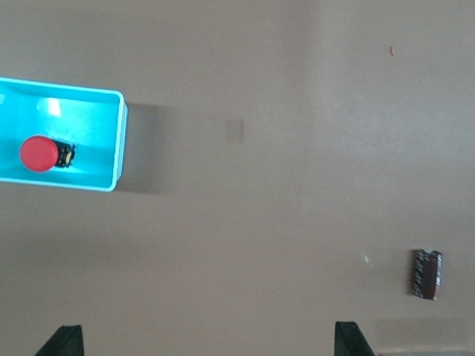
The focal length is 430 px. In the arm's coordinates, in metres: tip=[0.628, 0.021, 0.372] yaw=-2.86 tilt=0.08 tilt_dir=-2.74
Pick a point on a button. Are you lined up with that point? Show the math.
Button: at (39, 154)
Where the gripper would land: (207, 198)
Error right in the picture ≈ -0.177 m
Error up in the picture ≈ 0.062 m
Picture right, in the arm's axes = (cos(yaw), sin(yaw)) = (cos(-2.86), sin(-2.86)) = (-0.961, -0.278)
Picture up, in the arm's axes = (-sin(yaw), cos(yaw)) = (0.278, -0.961)
Move = error right * picture right + error up * picture up = -0.177 * (-0.961, -0.278) + 0.062 * (0.278, -0.961) = (0.187, -0.010) m
Target = tip + move = (0.628, 0.021) + (0.187, -0.010) = (0.815, 0.011) m
Distance to move = sqrt(0.187^2 + (-0.010)^2) = 0.187 m
Lined up (within 0.02 m)? 0.187 >= 0.02, so no
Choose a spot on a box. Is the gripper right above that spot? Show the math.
Box: at (99, 140)
Where the gripper would land: (207, 198)
Error right in the picture ≈ -0.133 m
Error up in the picture ≈ 0.076 m
Picture right, in the arm's axes = (cos(yaw), sin(yaw)) = (cos(-2.86), sin(-2.86)) = (-0.961, -0.278)
Picture up, in the arm's axes = (-sin(yaw), cos(yaw)) = (0.278, -0.961)
Move = error right * picture right + error up * picture up = -0.133 * (-0.961, -0.278) + 0.076 * (0.278, -0.961) = (0.149, -0.036) m
Target = tip + move = (0.628, 0.021) + (0.149, -0.036) = (0.777, -0.015) m
Distance to move = sqrt(0.149^2 + (-0.036)^2) = 0.153 m
Lined up (within 0.02 m)? 0.153 >= 0.02, so no
